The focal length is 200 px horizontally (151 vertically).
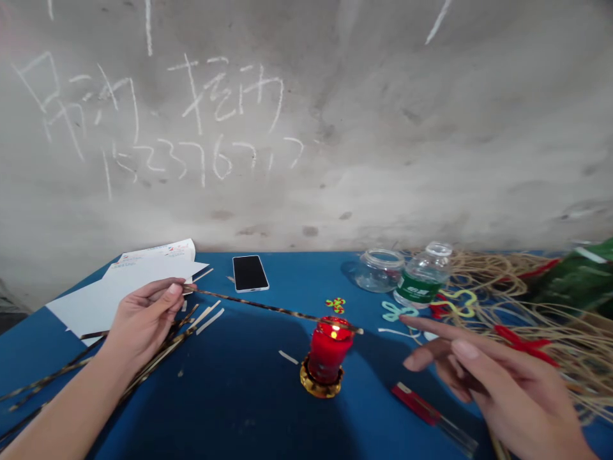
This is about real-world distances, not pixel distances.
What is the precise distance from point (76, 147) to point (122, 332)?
0.606 m

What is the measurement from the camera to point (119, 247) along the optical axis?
56.5 cm

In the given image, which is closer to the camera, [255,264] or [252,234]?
[255,264]

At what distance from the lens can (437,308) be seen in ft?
1.508

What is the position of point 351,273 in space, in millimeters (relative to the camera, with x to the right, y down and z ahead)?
(106, 145, 542)

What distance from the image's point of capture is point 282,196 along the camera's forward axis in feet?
1.835

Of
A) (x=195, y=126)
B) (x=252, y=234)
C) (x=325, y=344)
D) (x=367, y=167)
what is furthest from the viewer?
(x=252, y=234)

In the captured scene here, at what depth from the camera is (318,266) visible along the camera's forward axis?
0.561 meters

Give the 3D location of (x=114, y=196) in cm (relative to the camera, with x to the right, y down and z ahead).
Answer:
(-55.7, -13.1, 47.5)

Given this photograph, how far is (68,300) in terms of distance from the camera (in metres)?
0.337

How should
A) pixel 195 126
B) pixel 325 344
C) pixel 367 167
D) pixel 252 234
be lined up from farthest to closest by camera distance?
pixel 252 234 > pixel 367 167 > pixel 195 126 > pixel 325 344

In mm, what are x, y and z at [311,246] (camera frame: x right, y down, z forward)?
(11, 74, 680)

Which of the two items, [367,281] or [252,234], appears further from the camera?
[252,234]

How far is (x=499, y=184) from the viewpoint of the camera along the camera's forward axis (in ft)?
2.046

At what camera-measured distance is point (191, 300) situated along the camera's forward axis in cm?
38.8

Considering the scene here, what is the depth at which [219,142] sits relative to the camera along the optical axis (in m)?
0.450

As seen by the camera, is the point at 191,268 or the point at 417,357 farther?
the point at 191,268

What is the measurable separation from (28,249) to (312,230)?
1.003m

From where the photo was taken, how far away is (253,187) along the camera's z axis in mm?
532

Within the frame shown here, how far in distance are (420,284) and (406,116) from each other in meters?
0.458

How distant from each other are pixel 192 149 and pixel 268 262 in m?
0.438

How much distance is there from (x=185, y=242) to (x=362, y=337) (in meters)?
0.567

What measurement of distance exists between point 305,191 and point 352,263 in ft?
0.960
